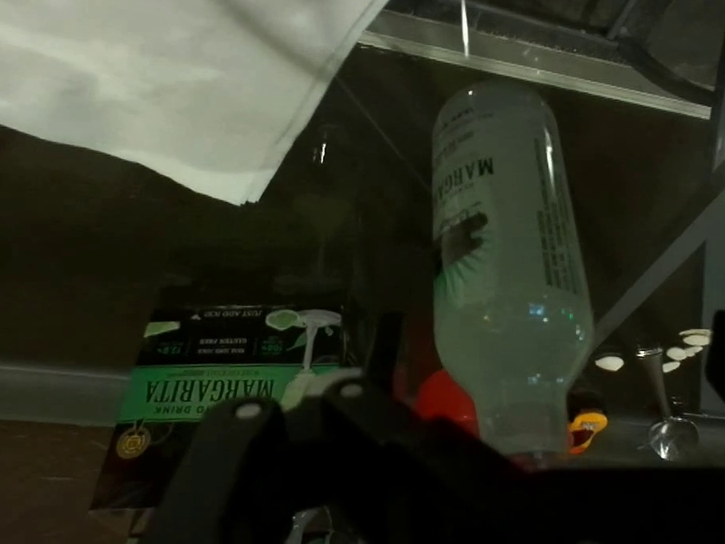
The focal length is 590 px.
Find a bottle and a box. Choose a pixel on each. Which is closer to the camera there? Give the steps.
Bottle: pixel (508, 232), depth ~ 17.1 cm
Box: pixel (199, 388), depth ~ 30.2 cm
Comparison: 17.1 < 30.2
Closer: bottle
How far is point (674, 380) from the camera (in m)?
0.433
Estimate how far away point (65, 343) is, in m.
0.405
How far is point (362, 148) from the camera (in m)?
0.259
